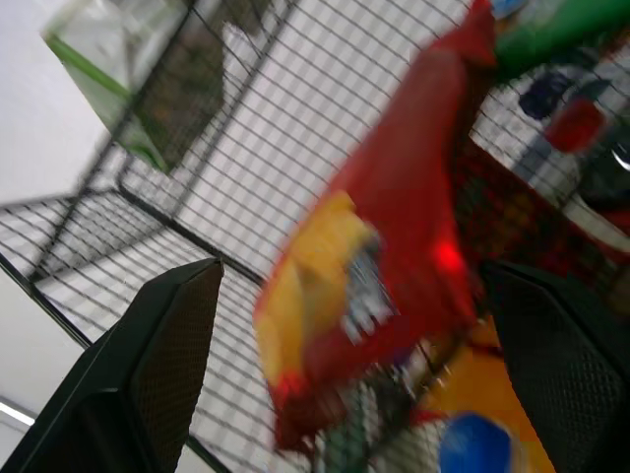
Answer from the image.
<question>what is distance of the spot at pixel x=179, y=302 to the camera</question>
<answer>7.6 centimetres.</answer>
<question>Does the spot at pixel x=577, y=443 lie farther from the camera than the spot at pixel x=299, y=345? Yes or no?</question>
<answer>No.</answer>
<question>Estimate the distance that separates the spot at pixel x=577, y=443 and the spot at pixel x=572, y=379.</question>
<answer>1.1 centimetres.</answer>
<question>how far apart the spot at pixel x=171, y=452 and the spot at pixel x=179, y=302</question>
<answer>2.9 centimetres.</answer>
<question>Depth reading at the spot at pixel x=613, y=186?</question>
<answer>24.6 centimetres.</answer>
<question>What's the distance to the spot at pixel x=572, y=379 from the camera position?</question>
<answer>6.8 centimetres.</answer>
